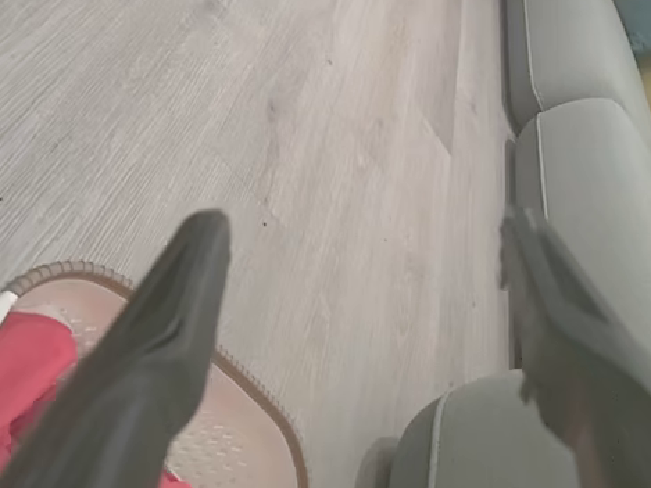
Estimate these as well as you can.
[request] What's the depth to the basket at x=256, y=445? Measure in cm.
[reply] 59.4 centimetres
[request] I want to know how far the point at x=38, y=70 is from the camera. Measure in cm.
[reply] 67.7 centimetres
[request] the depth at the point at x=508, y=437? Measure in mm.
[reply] 789 millimetres
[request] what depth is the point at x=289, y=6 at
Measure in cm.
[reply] 114.5 centimetres
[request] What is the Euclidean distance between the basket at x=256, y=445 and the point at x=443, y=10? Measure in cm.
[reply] 163.2 centimetres
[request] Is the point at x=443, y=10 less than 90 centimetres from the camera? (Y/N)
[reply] N
